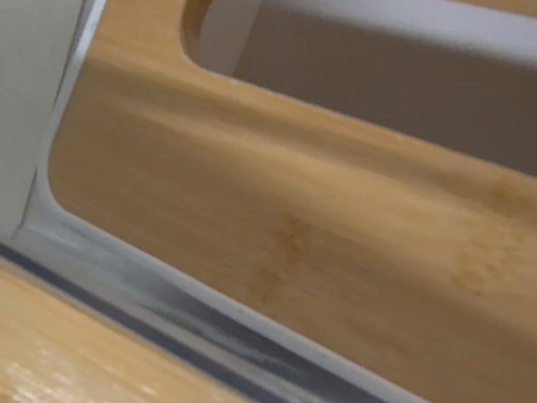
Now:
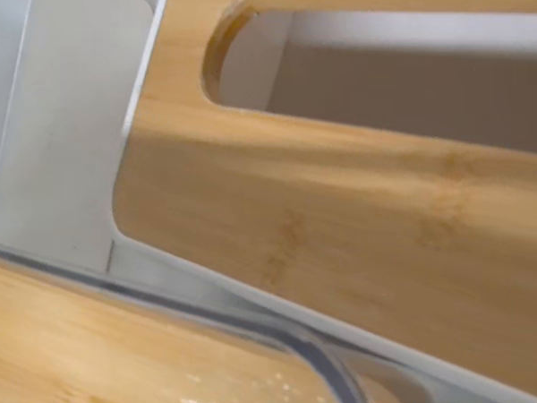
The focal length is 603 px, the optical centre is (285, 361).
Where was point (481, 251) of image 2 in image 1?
[533, 306]
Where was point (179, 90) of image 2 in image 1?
[148, 39]
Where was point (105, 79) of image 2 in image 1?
[32, 3]
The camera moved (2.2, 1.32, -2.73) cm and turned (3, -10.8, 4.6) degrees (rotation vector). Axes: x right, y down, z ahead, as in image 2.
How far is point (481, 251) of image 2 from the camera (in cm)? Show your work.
Same point in image 1: (533, 306)
Lens distortion: small, but non-square pixels can throw off triangulation
Depth by eye ≈ 12.4 cm
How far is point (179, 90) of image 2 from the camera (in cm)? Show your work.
Same point in image 1: (148, 39)
Lens distortion: small, but non-square pixels can throw off triangulation
Depth by eye ≈ 18.4 cm
